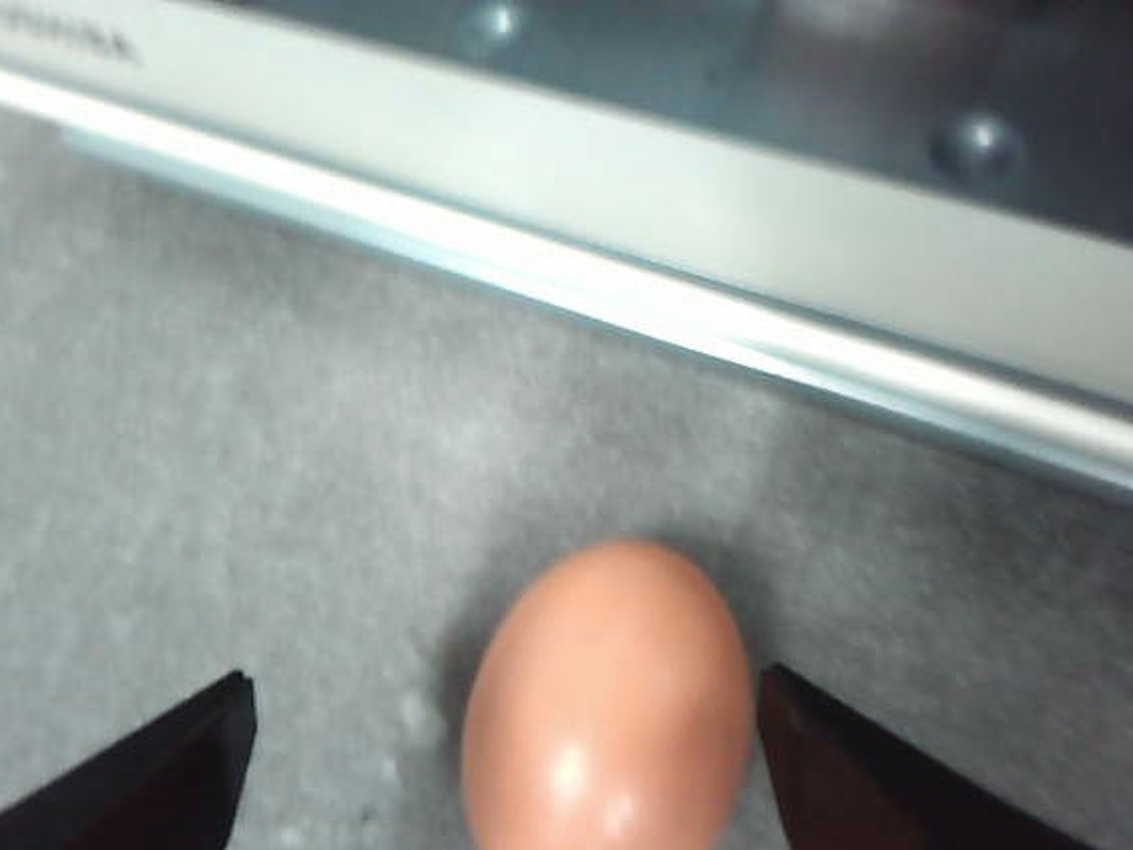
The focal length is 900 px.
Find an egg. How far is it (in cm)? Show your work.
Pixel: (609, 728)
Endpoints: (470, 690), (741, 780)
Size in the image = sqrt((741 - 470)**2 + (780 - 690)**2) = 286 px
True size ~ 4.4 cm
Distance = focal length * true size / size in the image = 900 * 4.4 / 286 = 13.8 cm
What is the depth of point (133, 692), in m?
0.179
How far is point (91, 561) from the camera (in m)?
0.190
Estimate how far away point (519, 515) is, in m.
0.182
